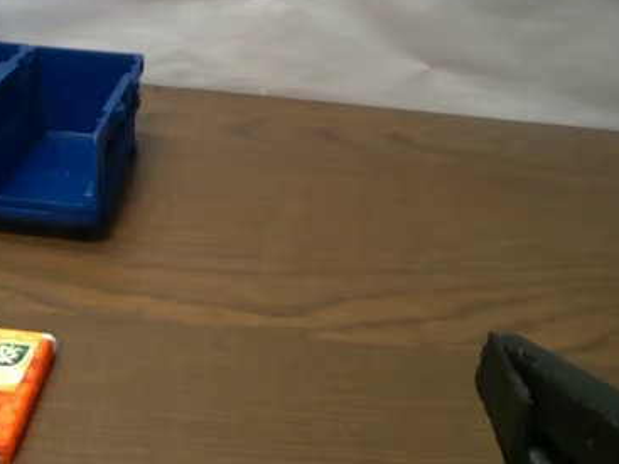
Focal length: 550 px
| the orange box located at x=16, y=353 separation from fingertips | 21.3 cm |
